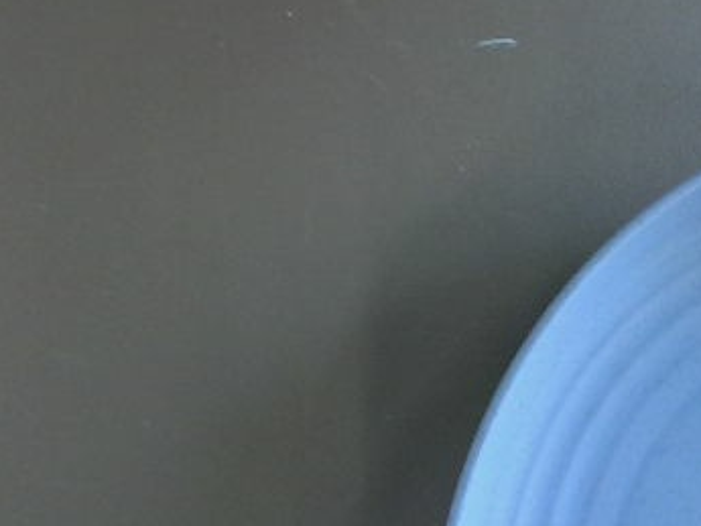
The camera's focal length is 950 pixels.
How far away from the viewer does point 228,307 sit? 213 millimetres
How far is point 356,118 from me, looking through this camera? 217 millimetres
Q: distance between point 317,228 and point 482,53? 57 millimetres
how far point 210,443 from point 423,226 69 millimetres
